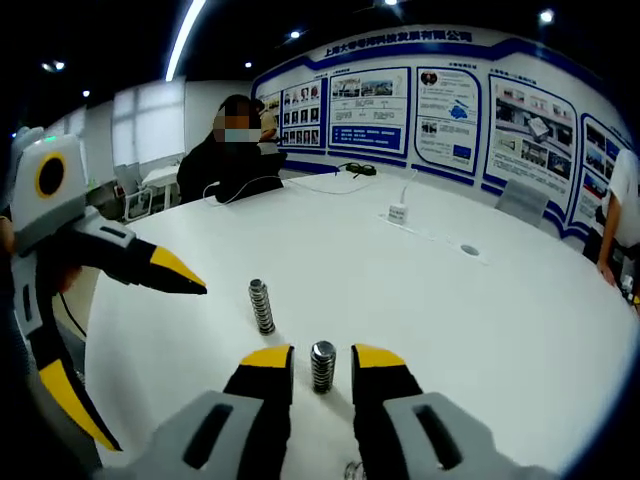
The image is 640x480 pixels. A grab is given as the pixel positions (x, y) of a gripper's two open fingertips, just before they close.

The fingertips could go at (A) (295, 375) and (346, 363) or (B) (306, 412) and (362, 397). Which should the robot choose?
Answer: A

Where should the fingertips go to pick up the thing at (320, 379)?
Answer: [[306, 402], [336, 343]]

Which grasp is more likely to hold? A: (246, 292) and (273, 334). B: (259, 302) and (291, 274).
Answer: A

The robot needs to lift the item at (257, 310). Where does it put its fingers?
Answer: [[241, 305], [284, 313]]

